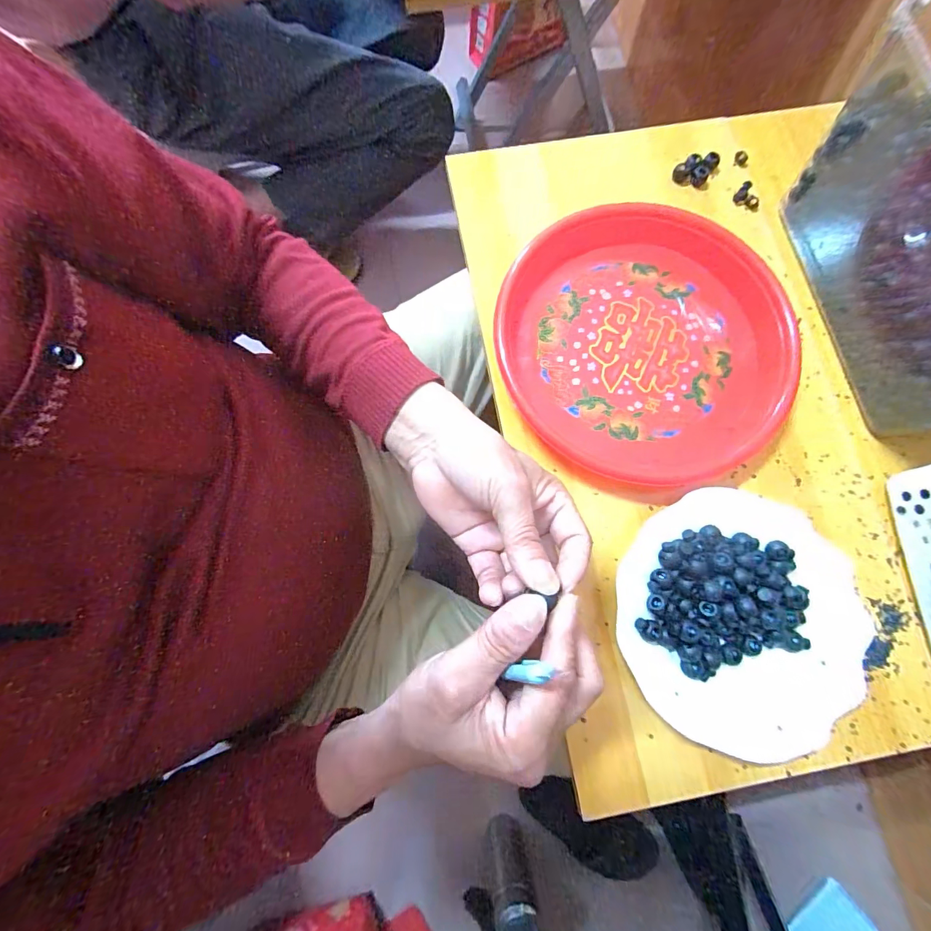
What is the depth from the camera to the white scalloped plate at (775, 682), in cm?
31.5
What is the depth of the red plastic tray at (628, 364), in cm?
36.3
